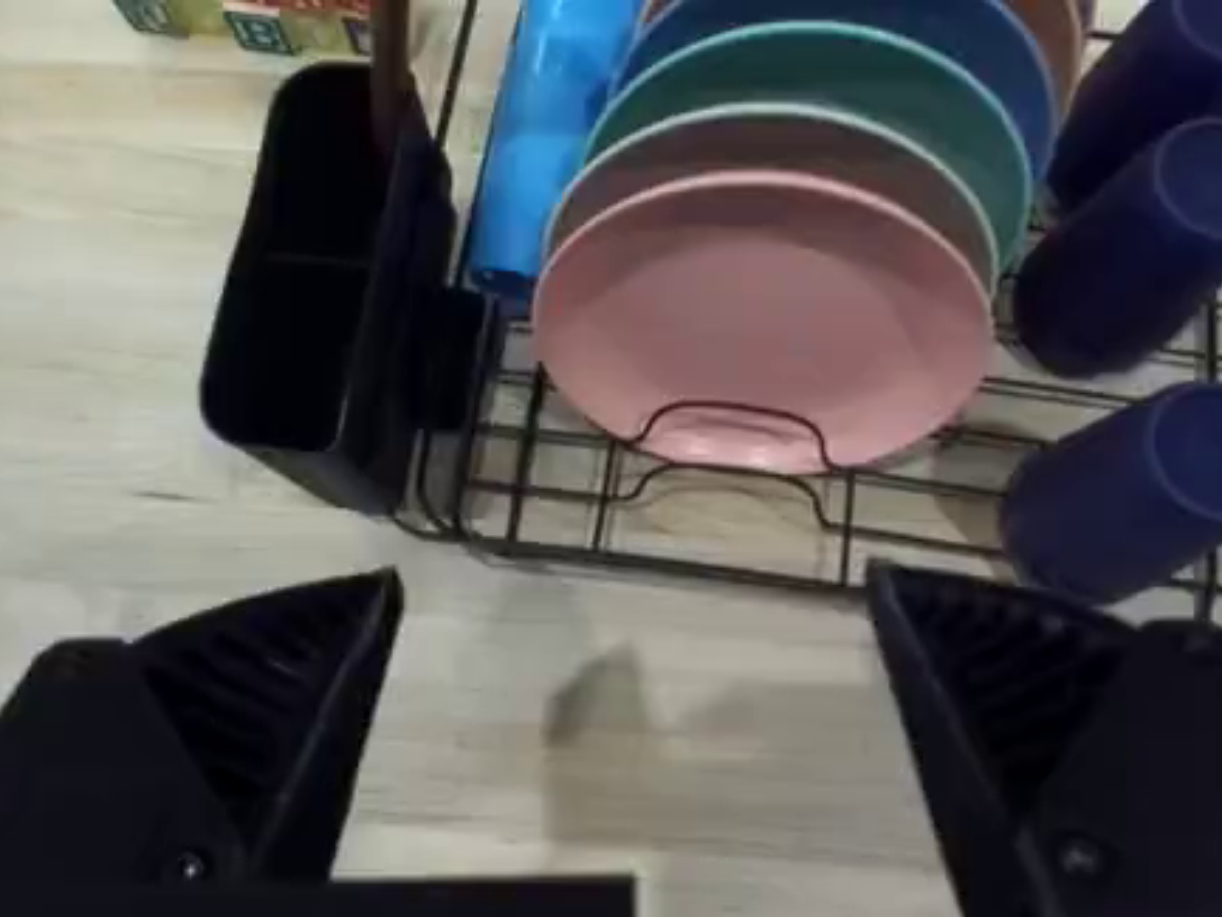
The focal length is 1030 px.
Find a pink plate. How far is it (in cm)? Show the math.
Position in the image: (754, 292)
Opposite edges: (538, 295), (990, 344)
Size in pixels = sqrt((990 - 538)^2 + (344 - 295)^2) = 455 px
Physical size ≈ 17.0 cm
Depth = focal length * physical size / size in pixels = 1030 * 17.0 / 455 = 38.5 cm
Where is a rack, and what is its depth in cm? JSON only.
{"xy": [540, 492], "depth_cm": 47.7}
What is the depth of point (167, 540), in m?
0.473
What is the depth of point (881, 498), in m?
0.477
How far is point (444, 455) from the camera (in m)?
0.481
